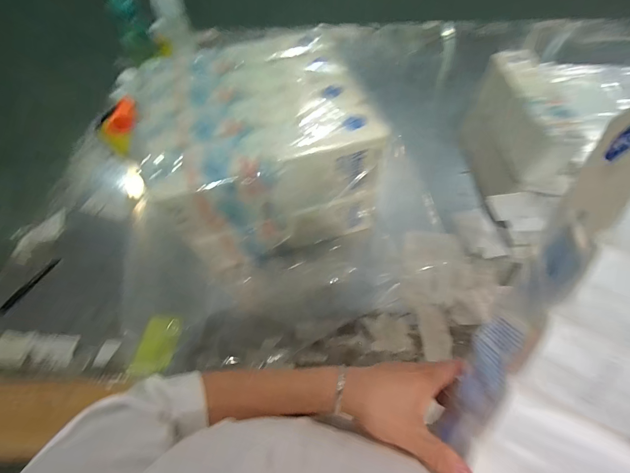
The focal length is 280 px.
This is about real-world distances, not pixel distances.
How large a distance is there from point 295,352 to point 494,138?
76.0 cm

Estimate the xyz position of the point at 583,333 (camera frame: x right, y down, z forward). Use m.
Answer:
(0.199, 0.072, 0.210)

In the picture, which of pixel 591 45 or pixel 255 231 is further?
pixel 591 45

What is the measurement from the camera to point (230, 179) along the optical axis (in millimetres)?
427

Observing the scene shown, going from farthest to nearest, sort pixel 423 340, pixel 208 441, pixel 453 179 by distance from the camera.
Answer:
pixel 453 179
pixel 423 340
pixel 208 441

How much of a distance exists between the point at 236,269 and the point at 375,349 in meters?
0.33

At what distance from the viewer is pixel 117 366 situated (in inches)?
20.93

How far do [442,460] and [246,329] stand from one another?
0.40m

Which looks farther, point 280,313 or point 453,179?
point 453,179

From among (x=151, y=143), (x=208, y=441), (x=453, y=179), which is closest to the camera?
(x=208, y=441)

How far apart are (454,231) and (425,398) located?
513mm

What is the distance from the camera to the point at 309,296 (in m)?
0.59

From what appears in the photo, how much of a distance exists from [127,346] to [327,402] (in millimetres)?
469

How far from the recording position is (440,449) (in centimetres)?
23.7

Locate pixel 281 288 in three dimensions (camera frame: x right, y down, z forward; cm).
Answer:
(-7.0, 11.0, 59.6)

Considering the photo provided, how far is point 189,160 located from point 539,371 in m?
0.47

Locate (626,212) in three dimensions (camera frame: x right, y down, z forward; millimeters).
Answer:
(224, -17, 203)

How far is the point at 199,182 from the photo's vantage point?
41.9 centimetres

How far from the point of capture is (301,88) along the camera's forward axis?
20.42 inches

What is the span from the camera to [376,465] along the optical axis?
8.96 inches

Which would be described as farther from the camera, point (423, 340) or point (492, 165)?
point (492, 165)

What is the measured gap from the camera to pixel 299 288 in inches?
23.64

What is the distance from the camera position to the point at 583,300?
0.21m
